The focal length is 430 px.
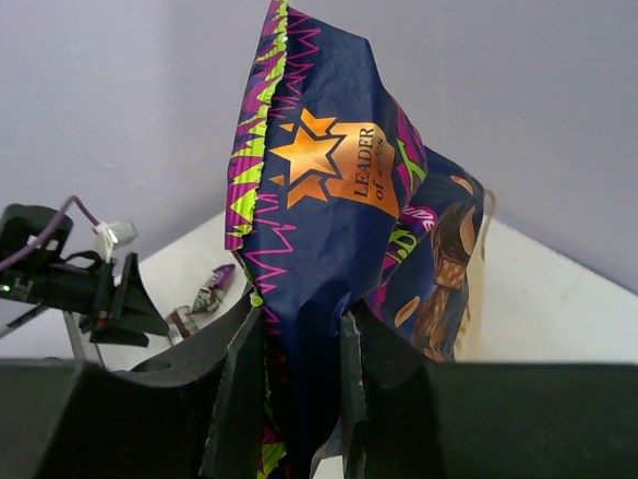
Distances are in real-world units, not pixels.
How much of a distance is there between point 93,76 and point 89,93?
30 millimetres

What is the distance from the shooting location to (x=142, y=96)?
32.41 inches

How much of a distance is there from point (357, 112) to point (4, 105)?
0.810 meters

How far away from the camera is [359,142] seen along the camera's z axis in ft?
0.402

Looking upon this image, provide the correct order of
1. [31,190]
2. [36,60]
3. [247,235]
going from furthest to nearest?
[31,190], [36,60], [247,235]

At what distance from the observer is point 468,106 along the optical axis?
2.256 feet

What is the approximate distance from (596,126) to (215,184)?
2.493ft

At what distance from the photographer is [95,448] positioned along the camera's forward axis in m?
0.039

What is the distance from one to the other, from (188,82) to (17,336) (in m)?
0.615

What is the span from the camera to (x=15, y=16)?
26.14 inches

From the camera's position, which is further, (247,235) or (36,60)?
(36,60)

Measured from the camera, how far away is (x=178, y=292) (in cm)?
84.4

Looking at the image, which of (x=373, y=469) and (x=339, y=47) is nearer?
(x=373, y=469)

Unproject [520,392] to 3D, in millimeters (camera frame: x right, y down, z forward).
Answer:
(16, 12, 32)

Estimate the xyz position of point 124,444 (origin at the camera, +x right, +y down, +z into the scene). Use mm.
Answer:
(-20, 21, 44)

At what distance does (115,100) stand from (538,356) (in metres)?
0.833

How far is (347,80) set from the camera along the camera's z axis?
5.13 inches

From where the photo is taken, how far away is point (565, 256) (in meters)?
0.684

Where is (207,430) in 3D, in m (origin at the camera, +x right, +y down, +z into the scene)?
(-0.017, 0.028, 0.063)

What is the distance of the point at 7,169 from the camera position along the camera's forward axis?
2.471 feet

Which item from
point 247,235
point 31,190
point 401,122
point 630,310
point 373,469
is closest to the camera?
point 373,469

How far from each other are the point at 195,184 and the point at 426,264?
89.0 centimetres
